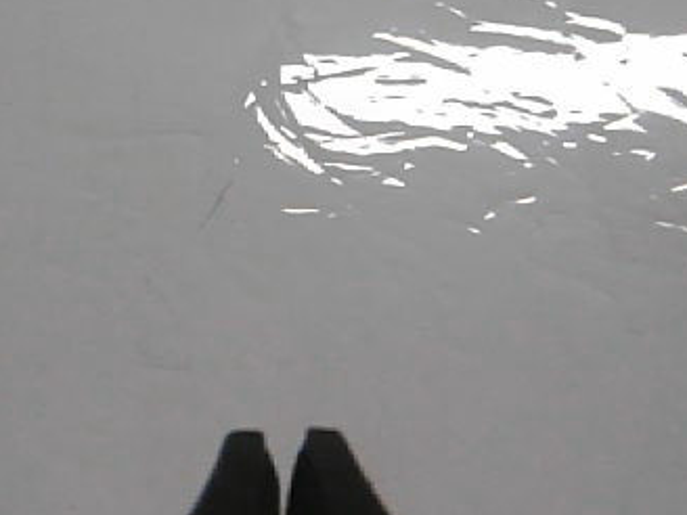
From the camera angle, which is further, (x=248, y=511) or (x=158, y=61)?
(x=158, y=61)

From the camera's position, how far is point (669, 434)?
26.9cm

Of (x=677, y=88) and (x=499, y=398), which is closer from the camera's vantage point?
(x=499, y=398)

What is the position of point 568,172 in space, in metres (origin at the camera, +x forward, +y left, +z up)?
(0.297, -0.064, 0.024)

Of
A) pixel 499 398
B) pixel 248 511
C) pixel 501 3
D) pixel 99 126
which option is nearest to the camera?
pixel 248 511

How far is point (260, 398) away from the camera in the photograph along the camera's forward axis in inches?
10.50

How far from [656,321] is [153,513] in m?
0.139

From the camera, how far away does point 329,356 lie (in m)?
0.271

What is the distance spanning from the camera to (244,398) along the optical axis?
267 millimetres

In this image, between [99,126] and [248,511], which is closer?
[248,511]

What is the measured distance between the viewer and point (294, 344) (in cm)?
27.2

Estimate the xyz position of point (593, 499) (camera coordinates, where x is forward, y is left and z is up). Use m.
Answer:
(0.262, -0.061, -0.059)

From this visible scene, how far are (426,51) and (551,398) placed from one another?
109mm

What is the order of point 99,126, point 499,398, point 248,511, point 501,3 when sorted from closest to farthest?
point 248,511 → point 499,398 → point 99,126 → point 501,3

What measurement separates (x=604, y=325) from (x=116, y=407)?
130 mm

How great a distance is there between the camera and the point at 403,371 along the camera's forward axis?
27.1 centimetres

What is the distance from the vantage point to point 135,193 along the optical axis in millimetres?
286

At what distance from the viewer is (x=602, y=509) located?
10.27 inches

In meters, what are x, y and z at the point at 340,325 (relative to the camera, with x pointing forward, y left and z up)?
(0.275, 0.001, -0.018)

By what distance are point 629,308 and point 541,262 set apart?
25 mm

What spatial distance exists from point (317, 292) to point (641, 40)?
0.419ft

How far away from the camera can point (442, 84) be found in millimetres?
306

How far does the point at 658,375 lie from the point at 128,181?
0.151 metres
